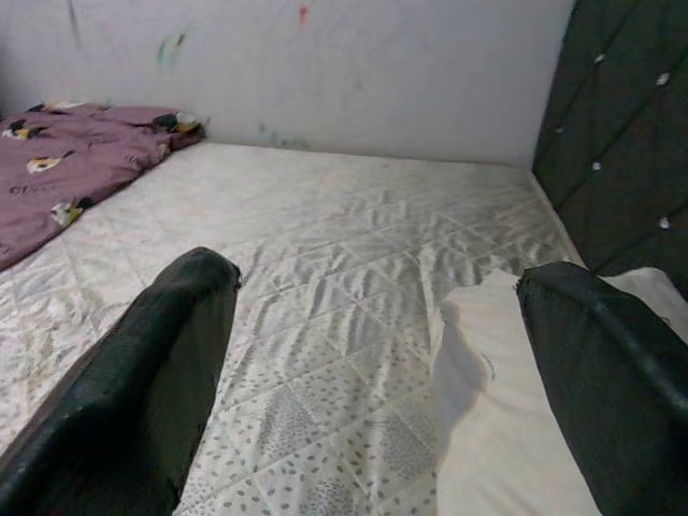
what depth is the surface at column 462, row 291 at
633mm.
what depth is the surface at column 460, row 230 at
979mm.
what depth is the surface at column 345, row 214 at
1034mm.
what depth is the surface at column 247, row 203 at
1067mm.
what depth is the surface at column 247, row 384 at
601mm.
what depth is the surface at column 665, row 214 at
630mm.
